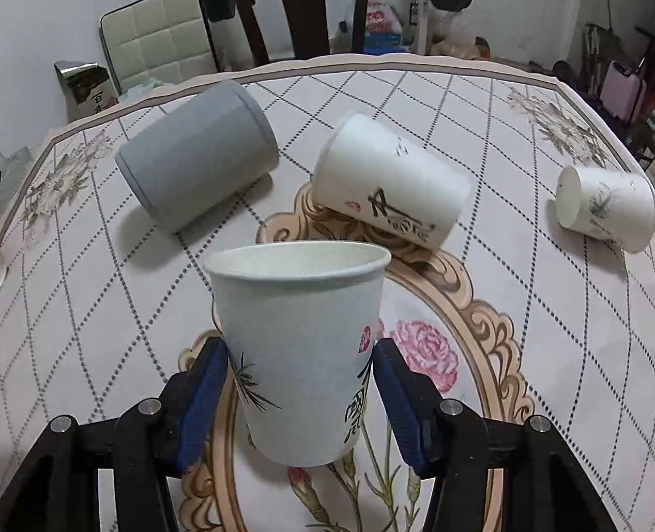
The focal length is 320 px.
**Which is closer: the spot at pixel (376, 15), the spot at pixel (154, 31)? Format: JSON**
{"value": "spot at pixel (154, 31)"}

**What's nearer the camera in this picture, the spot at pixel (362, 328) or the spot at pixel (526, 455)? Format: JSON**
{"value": "spot at pixel (526, 455)"}

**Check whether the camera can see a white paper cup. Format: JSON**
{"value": true}

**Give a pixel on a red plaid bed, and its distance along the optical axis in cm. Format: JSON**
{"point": null, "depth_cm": null}

